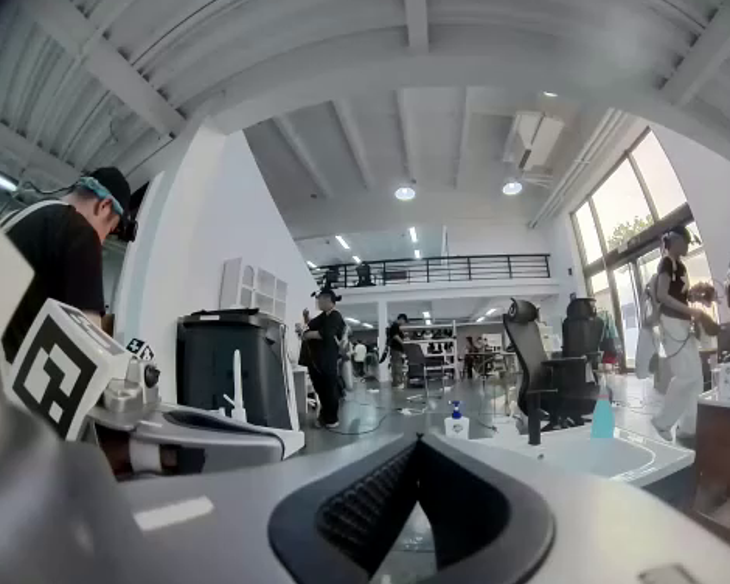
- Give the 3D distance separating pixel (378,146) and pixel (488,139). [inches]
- 108.7 in.
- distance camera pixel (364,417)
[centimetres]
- 271.2 cm.
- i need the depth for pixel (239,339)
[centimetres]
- 129.0 cm.
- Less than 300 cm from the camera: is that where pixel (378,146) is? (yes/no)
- No.
